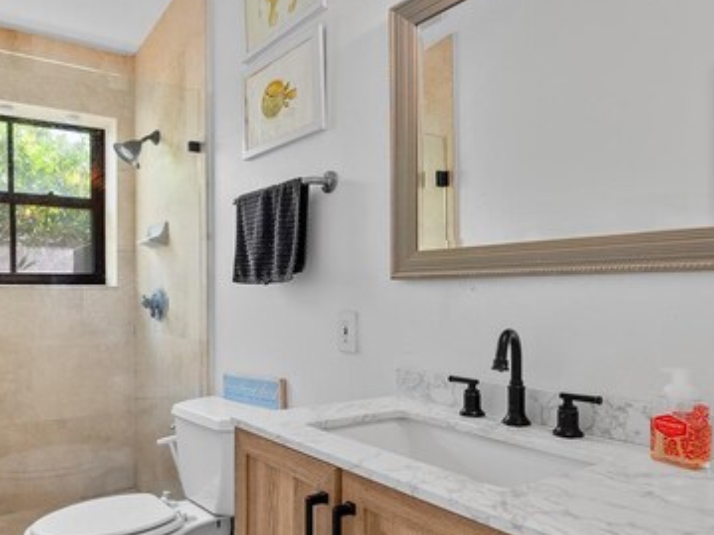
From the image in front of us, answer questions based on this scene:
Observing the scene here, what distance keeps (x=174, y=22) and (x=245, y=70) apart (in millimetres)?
799

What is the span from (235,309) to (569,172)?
1389 millimetres

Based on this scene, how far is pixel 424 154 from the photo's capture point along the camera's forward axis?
59.1 inches

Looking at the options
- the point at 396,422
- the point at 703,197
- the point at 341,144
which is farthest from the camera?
the point at 341,144

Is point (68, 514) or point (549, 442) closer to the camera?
point (549, 442)

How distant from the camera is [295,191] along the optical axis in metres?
1.80

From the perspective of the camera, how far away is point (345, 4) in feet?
5.73

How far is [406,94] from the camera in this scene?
1539 millimetres

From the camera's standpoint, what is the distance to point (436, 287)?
1466 mm

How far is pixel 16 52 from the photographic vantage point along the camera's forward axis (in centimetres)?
276

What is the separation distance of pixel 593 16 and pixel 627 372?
677mm

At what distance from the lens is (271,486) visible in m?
1.15

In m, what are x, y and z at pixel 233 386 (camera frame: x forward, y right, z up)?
(2.14, -0.48, -0.46)

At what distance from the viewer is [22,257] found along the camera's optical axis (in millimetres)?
2495

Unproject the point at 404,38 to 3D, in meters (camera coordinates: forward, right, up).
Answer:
(1.55, 0.11, 0.58)

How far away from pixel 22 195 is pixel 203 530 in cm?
171

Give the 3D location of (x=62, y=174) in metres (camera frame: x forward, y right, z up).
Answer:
(2.66, -1.44, 0.46)

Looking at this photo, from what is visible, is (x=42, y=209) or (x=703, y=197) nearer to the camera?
(x=703, y=197)

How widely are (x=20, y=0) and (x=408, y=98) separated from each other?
214 cm

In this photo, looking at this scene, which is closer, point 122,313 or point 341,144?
point 341,144

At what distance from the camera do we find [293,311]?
6.30ft

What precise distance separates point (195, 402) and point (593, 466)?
4.83ft

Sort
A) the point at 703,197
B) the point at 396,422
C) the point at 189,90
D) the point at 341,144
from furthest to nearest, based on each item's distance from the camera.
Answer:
the point at 189,90 > the point at 341,144 > the point at 396,422 > the point at 703,197
